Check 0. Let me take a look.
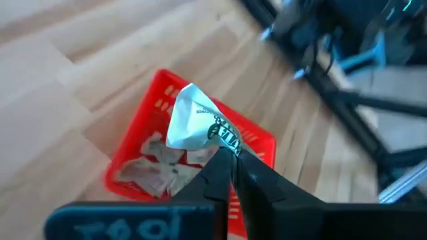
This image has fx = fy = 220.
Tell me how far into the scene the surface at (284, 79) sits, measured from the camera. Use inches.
About 17.0 inches.
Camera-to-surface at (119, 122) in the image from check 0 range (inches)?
About 8.6 inches.
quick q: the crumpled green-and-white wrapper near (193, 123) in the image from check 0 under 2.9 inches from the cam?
No.
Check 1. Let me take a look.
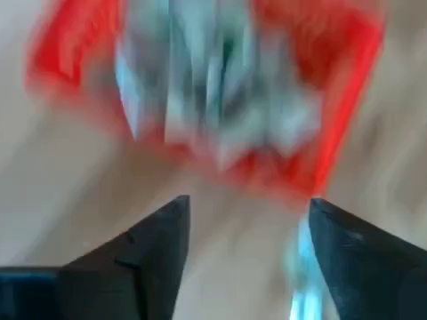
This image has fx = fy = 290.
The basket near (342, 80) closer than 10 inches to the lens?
Yes.
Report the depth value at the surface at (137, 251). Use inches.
About 2.6 inches.
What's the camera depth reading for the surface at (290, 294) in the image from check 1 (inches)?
About 8.3 inches.
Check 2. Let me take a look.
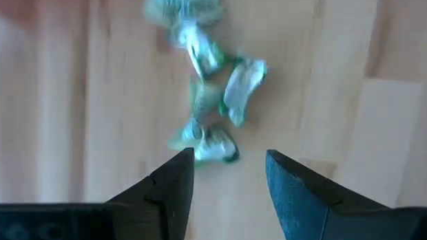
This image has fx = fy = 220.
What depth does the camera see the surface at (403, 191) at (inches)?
About 6.8 inches.
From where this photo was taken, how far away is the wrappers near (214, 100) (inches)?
About 6.7 inches.
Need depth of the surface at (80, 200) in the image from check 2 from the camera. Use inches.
About 7.7 inches.
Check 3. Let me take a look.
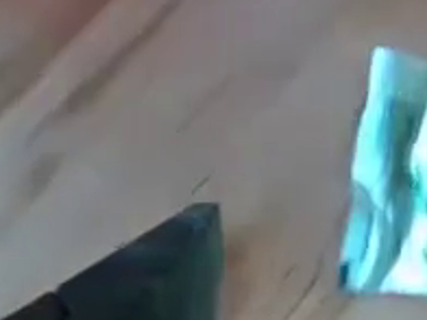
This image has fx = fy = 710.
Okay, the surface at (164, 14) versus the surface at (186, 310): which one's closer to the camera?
The surface at (186, 310).
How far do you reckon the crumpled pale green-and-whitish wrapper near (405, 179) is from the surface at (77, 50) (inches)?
About 3.5 inches.
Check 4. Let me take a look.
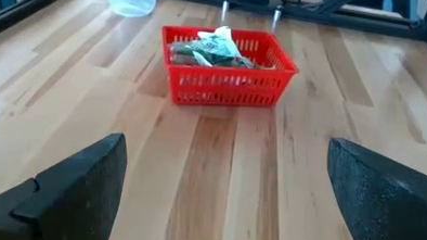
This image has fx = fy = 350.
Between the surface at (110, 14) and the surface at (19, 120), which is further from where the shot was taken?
The surface at (110, 14).
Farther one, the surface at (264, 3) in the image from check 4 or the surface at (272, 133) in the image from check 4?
The surface at (264, 3) in the image from check 4.
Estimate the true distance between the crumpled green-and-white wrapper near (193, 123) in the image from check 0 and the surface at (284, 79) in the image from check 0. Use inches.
About 14.5 inches.
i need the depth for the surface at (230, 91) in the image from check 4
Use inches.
About 16.1 inches.
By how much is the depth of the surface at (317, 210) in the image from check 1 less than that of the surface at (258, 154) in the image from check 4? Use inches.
10.5 inches.
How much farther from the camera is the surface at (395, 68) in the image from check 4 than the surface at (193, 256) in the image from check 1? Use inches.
15.4 inches.
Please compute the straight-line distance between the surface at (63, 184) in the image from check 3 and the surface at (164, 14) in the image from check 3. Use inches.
About 1.9 inches.
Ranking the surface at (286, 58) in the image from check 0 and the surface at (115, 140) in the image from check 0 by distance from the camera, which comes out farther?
The surface at (286, 58) in the image from check 0.
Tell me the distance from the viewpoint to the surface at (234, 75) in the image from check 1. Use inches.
About 6.5 inches.
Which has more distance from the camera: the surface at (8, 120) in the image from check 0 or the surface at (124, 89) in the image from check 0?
The surface at (124, 89) in the image from check 0.
